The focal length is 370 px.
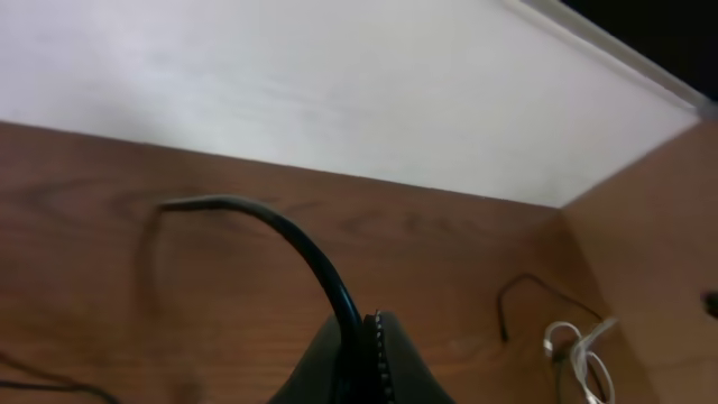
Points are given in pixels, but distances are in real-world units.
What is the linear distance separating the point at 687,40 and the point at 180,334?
0.901 m

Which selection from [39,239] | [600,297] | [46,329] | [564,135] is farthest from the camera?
[600,297]

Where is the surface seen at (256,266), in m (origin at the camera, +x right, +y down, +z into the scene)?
(-0.140, 0.085, 0.485)

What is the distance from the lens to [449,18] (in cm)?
43.5

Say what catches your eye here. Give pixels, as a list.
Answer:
- cable (294, 242)

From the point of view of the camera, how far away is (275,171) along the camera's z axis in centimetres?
58.6

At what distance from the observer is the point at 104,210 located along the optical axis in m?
0.428

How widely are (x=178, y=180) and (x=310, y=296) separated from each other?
0.787 ft

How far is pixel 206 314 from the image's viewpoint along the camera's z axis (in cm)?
42.3

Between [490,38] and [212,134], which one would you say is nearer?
[490,38]

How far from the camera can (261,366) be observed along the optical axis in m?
0.423

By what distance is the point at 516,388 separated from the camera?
1.947ft

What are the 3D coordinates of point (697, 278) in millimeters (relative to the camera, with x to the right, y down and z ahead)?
(685, 156, 737)

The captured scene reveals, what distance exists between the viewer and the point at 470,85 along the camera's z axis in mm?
539

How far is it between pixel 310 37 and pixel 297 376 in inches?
16.53

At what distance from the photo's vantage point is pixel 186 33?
0.382 m

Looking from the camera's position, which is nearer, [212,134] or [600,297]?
[212,134]

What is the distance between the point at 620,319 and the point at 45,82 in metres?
1.136
